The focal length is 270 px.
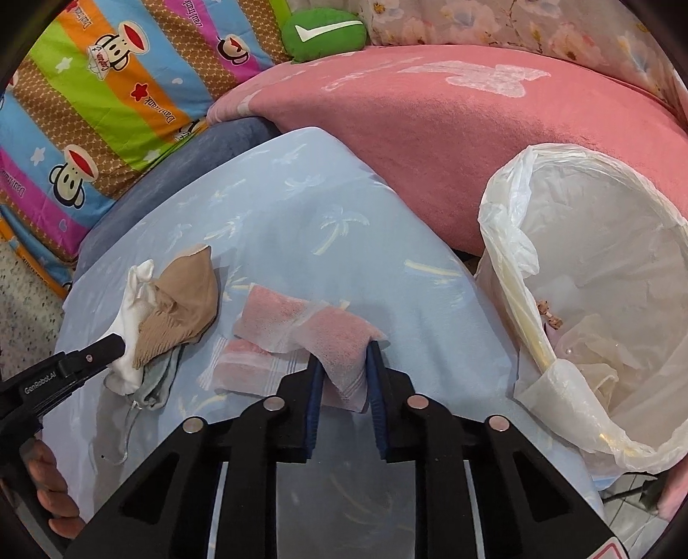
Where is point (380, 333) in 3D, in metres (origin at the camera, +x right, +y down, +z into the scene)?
(0.017, 0.022, 0.127)

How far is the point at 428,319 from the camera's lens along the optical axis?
0.132m

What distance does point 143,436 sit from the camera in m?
0.130

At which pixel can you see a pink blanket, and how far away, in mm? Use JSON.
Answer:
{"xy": [452, 128], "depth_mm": 246}

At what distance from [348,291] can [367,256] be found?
28mm

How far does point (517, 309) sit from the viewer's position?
100 mm

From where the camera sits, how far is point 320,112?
1.256 feet

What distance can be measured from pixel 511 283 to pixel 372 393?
0.261 ft

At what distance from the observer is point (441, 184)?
1.037 ft

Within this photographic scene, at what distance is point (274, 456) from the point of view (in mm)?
61

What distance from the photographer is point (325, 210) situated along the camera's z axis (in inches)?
8.20

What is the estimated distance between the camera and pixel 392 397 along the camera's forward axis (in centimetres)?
8.4

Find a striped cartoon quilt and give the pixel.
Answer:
[99,99]

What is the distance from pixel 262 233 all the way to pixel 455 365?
17.8 cm

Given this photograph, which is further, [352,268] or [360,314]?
[352,268]

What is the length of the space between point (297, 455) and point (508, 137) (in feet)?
0.996

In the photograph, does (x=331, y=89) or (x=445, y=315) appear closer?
(x=445, y=315)

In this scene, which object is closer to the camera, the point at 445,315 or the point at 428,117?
the point at 445,315

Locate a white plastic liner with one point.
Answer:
[602, 275]

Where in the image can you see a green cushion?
[323,30]

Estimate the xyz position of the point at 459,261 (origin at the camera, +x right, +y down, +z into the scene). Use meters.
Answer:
(0.069, -0.017, 0.151)
